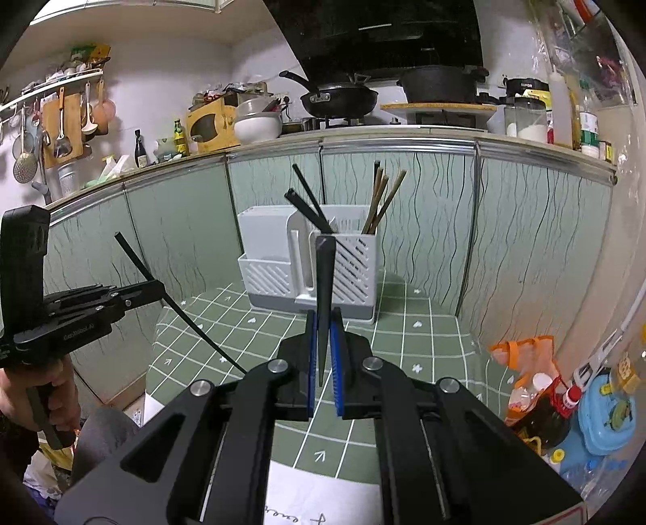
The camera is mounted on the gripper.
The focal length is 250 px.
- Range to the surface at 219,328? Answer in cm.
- about 42.5 cm
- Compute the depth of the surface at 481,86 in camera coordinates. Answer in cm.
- about 73.5 cm
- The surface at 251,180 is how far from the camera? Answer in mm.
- about 897 mm
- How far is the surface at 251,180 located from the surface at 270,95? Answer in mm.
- about 724 mm
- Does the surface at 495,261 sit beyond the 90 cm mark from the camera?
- nope
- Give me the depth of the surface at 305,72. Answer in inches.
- about 41.4 in
